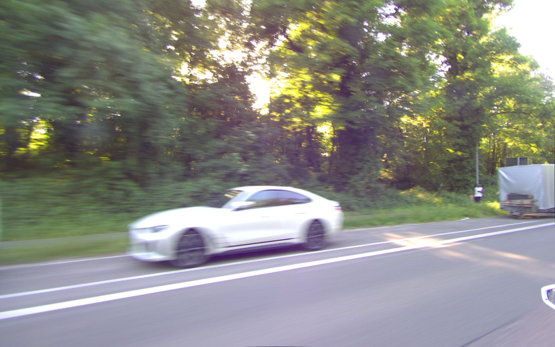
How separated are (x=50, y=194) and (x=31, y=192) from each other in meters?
0.61

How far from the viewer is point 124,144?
447 inches

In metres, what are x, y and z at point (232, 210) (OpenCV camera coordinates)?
(-0.94, 0.67, 5.71)

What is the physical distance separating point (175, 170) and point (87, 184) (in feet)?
11.3

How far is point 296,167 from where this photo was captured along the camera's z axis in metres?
18.4

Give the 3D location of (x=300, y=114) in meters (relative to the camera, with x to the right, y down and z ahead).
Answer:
(1.19, -3.30, 16.02)

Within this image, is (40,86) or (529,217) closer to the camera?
(40,86)

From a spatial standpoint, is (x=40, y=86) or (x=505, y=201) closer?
(x=40, y=86)

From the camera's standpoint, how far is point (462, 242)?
6.98 metres

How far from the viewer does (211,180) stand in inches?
472

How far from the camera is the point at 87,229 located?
9175 millimetres

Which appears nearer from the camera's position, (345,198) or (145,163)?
(145,163)

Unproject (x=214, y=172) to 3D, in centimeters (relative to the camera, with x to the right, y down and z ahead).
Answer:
(-292, -14, 1278)

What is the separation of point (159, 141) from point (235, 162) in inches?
150

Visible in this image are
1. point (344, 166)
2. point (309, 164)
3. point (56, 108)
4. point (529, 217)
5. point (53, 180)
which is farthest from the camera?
point (309, 164)

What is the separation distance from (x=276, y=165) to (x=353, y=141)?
21.0 ft

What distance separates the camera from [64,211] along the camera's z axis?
32.2ft

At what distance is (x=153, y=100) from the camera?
11154 millimetres

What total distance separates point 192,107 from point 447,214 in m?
18.0

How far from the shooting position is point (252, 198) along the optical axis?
7.10 m

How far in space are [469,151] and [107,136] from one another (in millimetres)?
25176

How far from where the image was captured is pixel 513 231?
28.1ft

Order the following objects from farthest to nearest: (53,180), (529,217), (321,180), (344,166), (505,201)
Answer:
1. (321,180)
2. (344,166)
3. (505,201)
4. (529,217)
5. (53,180)
